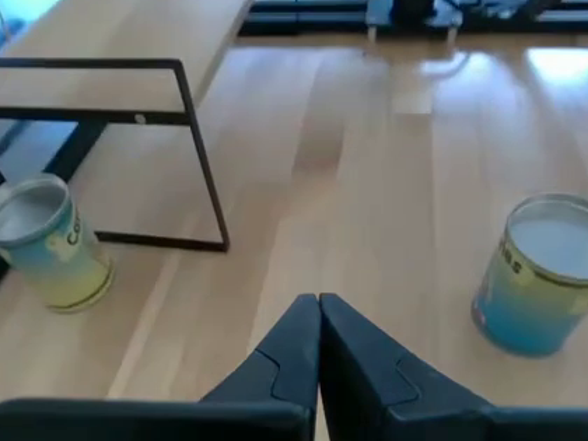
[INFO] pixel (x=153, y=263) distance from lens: 40 cm
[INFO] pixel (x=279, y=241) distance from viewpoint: 41 cm
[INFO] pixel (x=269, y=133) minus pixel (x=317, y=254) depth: 12 cm
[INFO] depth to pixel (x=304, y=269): 39 cm
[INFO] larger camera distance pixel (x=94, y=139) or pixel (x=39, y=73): Pixel (x=94, y=139)
